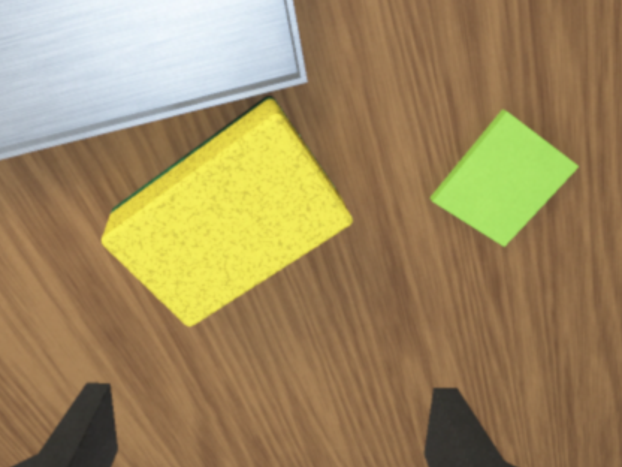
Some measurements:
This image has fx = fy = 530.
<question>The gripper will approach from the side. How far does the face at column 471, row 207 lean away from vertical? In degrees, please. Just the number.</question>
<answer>90</answer>
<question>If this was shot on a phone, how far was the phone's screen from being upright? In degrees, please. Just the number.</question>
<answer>60</answer>
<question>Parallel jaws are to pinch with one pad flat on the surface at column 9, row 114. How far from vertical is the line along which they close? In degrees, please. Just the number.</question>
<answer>0</answer>
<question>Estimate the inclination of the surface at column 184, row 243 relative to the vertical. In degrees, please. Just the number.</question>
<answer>90</answer>
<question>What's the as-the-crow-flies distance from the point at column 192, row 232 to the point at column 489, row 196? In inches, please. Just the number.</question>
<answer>6.3</answer>
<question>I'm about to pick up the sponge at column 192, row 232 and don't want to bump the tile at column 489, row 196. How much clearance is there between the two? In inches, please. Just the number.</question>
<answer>2.0</answer>
